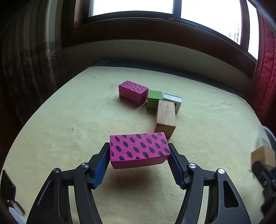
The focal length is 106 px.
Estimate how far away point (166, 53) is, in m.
0.394
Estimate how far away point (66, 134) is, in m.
0.152
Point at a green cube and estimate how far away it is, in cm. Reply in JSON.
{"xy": [154, 100], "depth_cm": 19.2}
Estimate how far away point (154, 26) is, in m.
0.317
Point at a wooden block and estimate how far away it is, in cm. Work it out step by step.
Position in the image: (165, 117)
Edges: (155, 118), (176, 121)
Span in pixels = sqrt((176 - 155)^2 + (121 - 118)^2) = 21 px
Physical span: about 3.2 cm
Distance from the camera = focal length * physical span / span in pixels = 106 * 3.2 / 21 = 16.2 cm
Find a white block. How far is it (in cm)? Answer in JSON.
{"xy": [173, 100], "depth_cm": 19.3}
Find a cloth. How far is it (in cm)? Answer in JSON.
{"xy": [69, 137], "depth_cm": 14.7}
